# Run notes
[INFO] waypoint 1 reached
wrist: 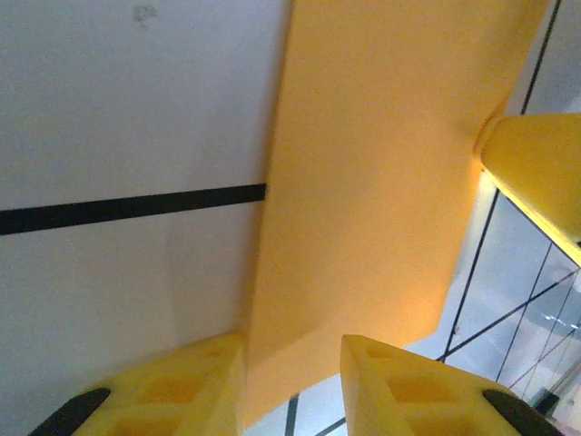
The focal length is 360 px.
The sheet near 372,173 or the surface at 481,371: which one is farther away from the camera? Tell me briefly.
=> Looks like the surface at 481,371.
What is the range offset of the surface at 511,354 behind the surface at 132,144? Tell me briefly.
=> Estimated 20.3cm.
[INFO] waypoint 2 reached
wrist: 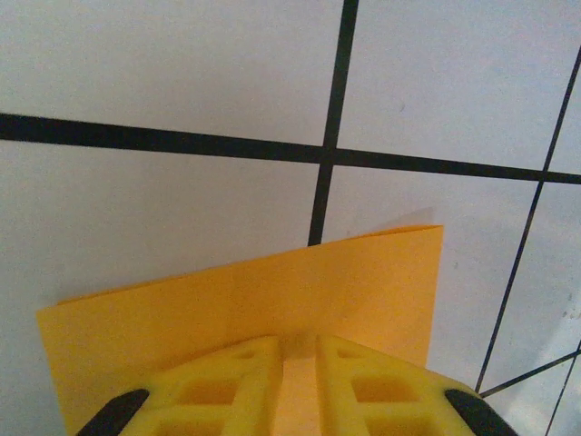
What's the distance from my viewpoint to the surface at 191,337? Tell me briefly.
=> It's 7.8cm away.
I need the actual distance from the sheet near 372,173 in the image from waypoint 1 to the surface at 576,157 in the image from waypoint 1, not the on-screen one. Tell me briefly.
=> Best guess: 4.9cm.
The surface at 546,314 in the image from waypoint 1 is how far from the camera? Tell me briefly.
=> It's 28.3cm away.
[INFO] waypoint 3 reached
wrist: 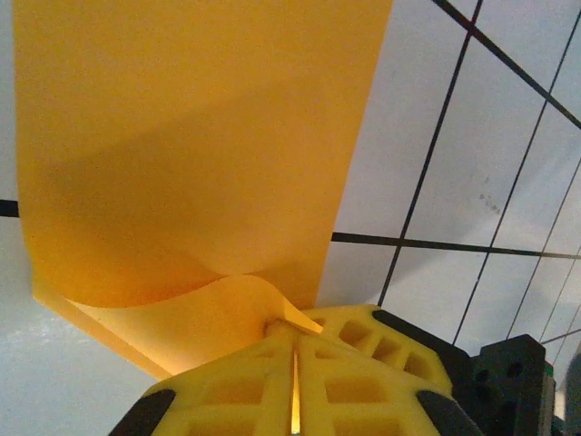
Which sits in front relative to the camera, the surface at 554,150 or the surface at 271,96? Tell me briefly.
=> Going with the surface at 271,96.
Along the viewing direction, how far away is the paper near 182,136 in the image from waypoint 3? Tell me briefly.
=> That's 9.9cm.
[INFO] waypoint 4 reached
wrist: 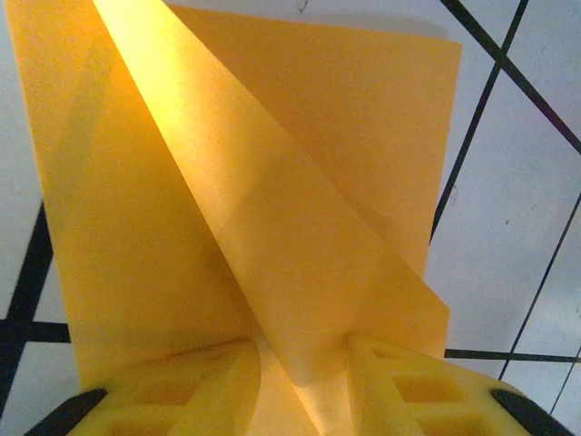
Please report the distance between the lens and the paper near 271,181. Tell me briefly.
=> Its depth is about 7.7cm.
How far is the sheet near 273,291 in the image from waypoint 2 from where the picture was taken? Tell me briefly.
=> 8.6cm from the camera.
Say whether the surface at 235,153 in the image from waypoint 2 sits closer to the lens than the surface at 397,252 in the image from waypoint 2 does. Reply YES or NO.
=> YES
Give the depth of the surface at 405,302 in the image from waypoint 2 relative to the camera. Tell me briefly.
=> Roughly 11.1cm.
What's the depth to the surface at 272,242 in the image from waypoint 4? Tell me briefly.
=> 8.0cm from the camera.
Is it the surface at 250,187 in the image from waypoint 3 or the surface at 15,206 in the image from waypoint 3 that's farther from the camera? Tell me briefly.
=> That's the surface at 250,187 in the image from waypoint 3.
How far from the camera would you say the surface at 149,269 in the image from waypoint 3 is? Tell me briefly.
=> 10.6cm or so.
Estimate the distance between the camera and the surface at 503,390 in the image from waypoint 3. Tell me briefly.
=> That's 12.6cm.
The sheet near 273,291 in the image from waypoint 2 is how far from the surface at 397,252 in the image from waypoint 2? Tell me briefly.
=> About 3.9cm apart.
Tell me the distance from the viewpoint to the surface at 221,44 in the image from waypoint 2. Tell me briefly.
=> About 6.5cm from the camera.
